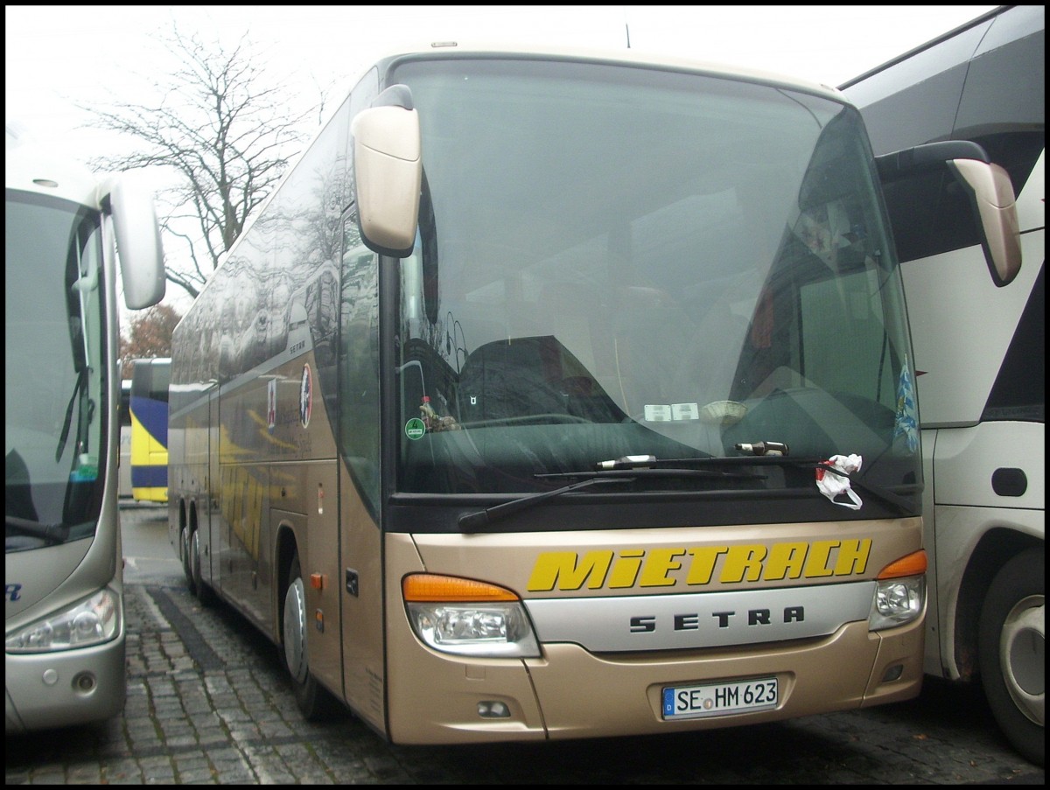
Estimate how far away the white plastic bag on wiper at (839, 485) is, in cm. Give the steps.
Opposite edges: (852, 453), (852, 510)
True span ~ 24.2 cm
Span in the image = 510 - 453 = 57 px
Focal length ~ 1100 px
Depth = focal length * true span / span in the image = 1100 * 24.2 / 57 = 467.0 cm
